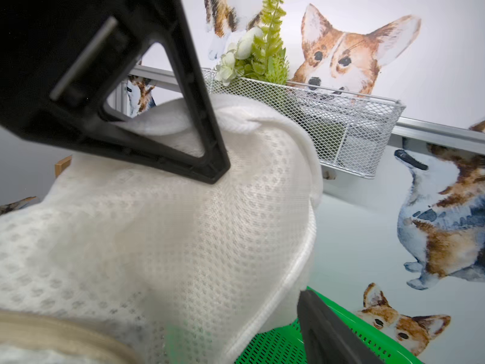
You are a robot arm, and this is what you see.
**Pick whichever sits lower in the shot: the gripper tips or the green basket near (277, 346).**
In the shot, the green basket near (277, 346) appears lower than the gripper tips.

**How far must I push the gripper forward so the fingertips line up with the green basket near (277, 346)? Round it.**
Around 16 cm to go.

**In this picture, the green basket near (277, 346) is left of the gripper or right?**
Right, that's it.

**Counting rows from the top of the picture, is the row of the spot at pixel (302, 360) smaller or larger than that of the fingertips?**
The row number is larger for the spot at pixel (302, 360).

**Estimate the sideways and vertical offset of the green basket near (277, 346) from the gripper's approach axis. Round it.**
You'd move 10 cm right and 35 cm down.

